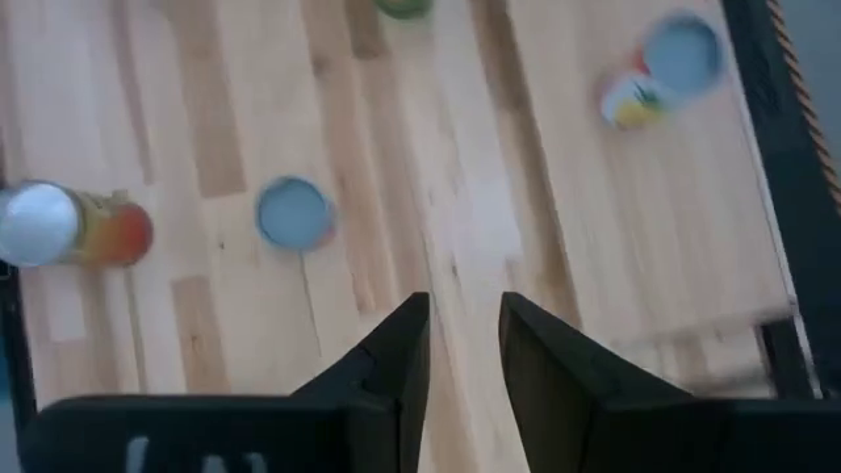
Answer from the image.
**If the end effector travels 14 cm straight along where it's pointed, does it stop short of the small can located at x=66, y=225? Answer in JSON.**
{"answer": true}

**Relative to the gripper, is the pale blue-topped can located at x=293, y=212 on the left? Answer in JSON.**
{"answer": true}

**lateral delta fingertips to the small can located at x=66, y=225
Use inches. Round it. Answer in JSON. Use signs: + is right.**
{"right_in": -11}

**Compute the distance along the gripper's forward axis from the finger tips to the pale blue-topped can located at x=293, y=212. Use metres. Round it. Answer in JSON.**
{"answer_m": 0.27}

